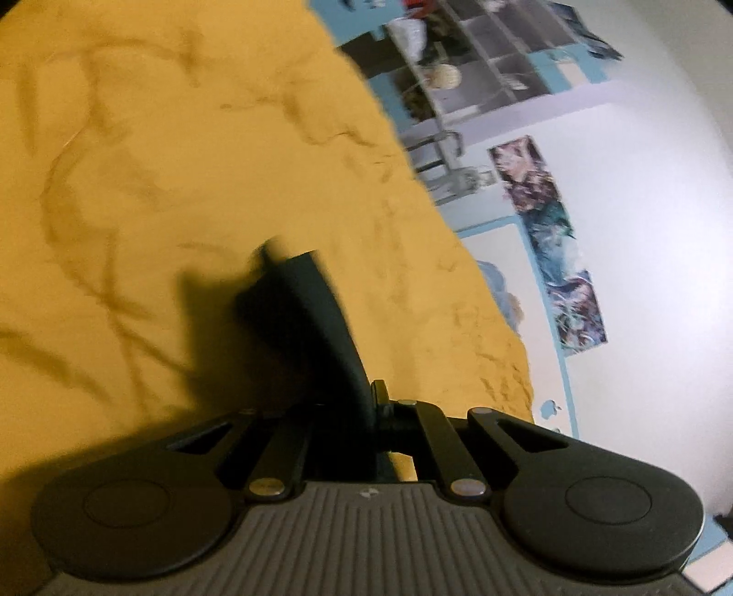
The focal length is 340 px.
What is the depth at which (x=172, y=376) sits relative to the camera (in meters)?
0.119

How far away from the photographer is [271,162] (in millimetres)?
228

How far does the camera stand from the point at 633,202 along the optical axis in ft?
4.906

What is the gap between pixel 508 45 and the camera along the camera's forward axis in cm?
155.1

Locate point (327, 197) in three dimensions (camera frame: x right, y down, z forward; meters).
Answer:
(-0.034, -0.098, 0.301)

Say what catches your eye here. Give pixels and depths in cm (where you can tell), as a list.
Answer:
- yellow bedspread (183,161): 14.9 cm
- pants (316,321)

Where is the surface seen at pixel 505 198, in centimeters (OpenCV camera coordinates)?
(79.5, -60.7, 176.4)

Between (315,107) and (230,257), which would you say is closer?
(230,257)

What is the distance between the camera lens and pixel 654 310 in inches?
57.49

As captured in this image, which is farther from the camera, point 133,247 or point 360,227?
point 360,227

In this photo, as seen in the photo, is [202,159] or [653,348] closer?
[202,159]

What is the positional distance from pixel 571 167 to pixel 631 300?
839 mm

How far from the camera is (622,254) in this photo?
5.039ft

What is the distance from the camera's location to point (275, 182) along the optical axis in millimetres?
230

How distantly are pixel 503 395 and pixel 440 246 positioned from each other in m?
0.785

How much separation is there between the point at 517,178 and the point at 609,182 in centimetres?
59.6

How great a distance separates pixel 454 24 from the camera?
5.726 ft

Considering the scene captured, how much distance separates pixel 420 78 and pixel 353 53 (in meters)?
0.438
